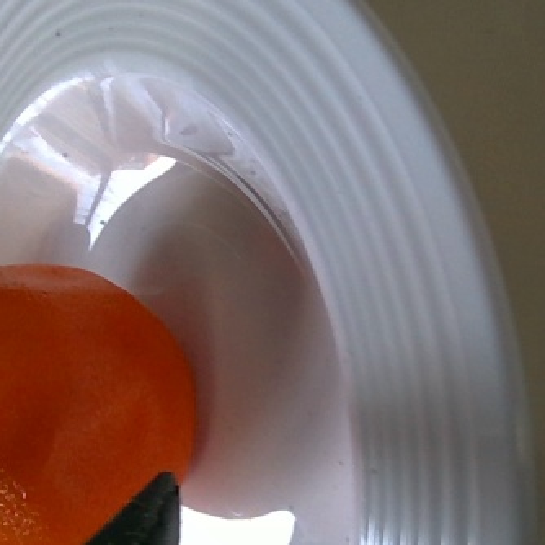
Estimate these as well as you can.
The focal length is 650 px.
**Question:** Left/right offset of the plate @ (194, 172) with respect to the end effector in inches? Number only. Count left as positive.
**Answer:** +1.4

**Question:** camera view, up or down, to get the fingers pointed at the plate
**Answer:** up

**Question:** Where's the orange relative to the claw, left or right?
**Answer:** left

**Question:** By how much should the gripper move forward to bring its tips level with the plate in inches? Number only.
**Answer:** 2.9

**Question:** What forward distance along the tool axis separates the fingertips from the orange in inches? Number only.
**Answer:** 1.0

